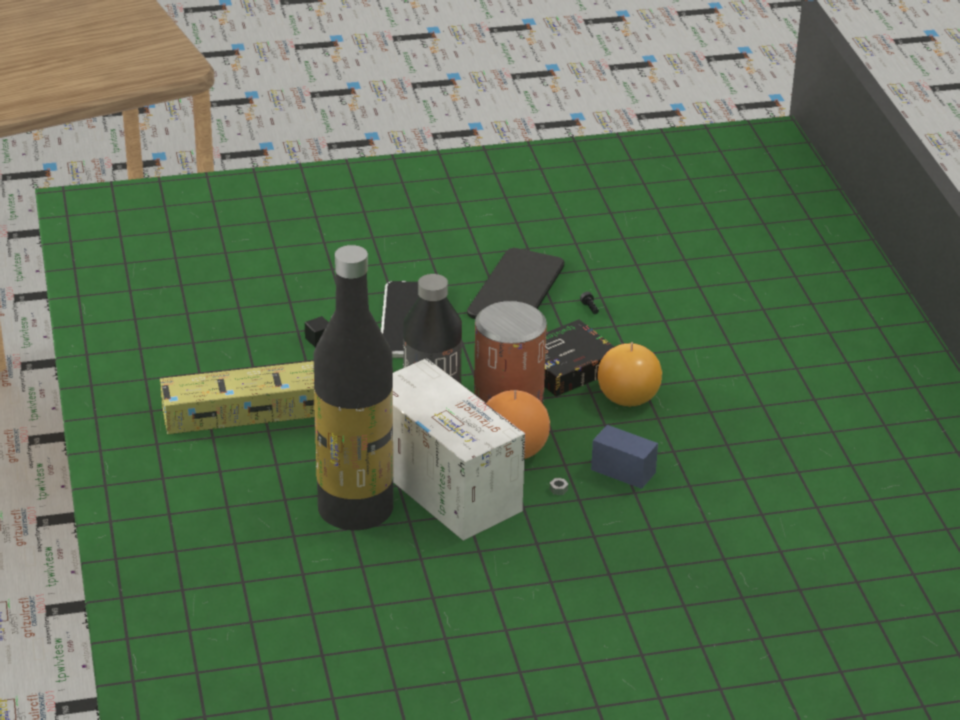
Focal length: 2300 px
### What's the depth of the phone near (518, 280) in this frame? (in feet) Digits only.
8.6

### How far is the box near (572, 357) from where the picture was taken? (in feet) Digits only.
8.1

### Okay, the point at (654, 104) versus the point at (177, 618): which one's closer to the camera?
point at (177, 618)

